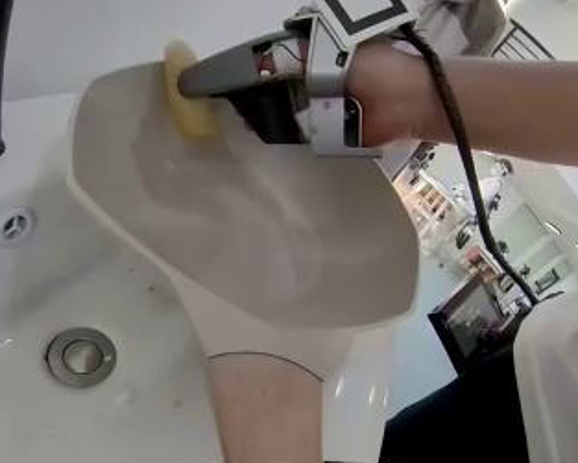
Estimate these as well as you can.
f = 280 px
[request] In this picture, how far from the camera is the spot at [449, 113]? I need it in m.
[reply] 0.207 meters
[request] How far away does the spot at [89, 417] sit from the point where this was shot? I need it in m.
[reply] 0.156 meters
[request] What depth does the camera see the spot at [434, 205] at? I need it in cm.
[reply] 359.2 centimeters
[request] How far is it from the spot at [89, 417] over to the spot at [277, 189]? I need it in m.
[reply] 0.304 meters
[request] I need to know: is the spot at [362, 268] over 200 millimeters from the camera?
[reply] Yes
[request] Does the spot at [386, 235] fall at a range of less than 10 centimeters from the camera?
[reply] No
